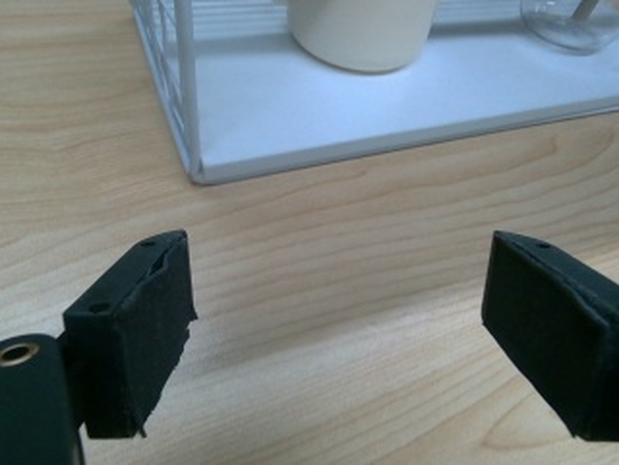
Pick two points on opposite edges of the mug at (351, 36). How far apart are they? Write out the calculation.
Physical size ≈ 7.8 cm
Opposite edges: (293, 36), (428, 36)
Apparent size = 428 - 293 = 135 px
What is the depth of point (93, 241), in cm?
16.9
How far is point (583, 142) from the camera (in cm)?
26.0
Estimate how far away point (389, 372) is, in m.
0.154
